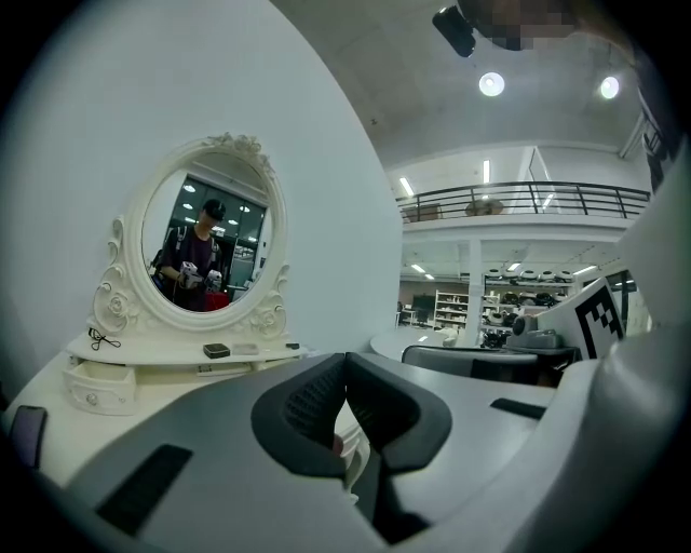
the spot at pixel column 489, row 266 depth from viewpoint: 2.85 metres.
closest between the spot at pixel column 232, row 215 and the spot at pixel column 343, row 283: The spot at pixel column 232, row 215.
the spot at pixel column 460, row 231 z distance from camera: 2.92 metres.
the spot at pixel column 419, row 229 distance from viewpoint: 3.46 metres.
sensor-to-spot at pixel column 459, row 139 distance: 3.01 metres.
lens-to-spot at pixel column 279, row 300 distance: 0.64 metres.
